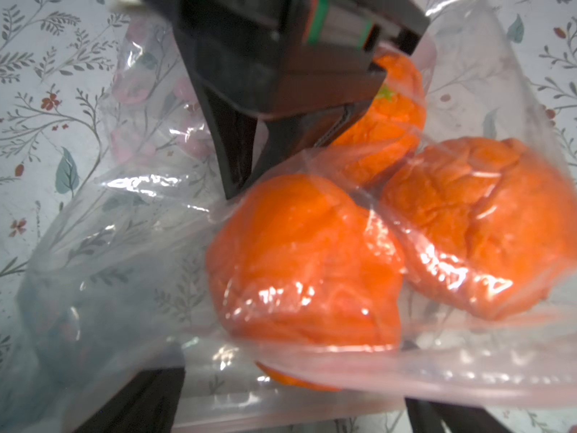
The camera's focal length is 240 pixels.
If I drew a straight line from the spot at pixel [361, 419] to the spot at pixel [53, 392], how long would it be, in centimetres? 15.0 cm
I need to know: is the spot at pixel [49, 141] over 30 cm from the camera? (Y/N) N
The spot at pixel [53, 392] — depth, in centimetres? 11.9 cm
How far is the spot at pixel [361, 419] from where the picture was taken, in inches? 4.5 in
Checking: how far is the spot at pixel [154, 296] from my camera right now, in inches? 5.2 in
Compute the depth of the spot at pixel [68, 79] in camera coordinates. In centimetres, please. 18.0 cm
